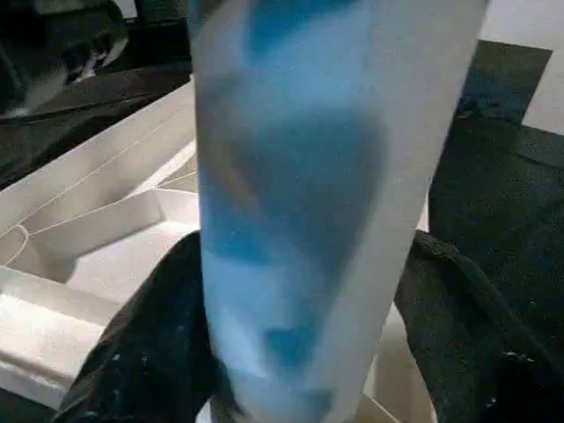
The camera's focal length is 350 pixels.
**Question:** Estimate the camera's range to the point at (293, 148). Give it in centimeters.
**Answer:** 4.9 cm

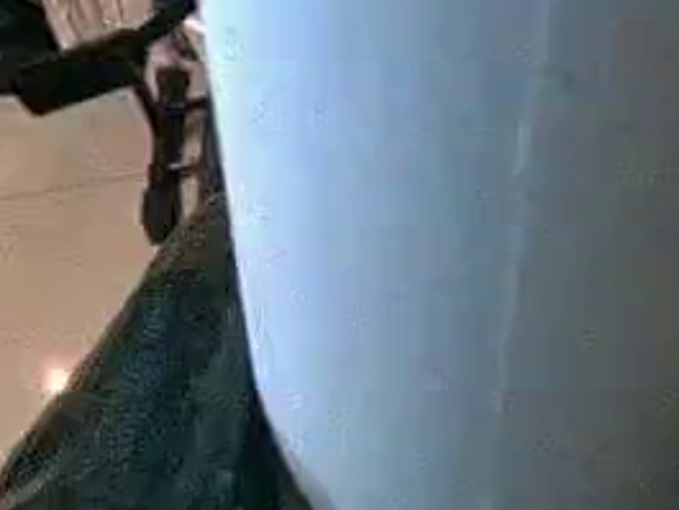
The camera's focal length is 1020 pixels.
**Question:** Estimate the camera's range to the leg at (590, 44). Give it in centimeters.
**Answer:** 4.5 cm

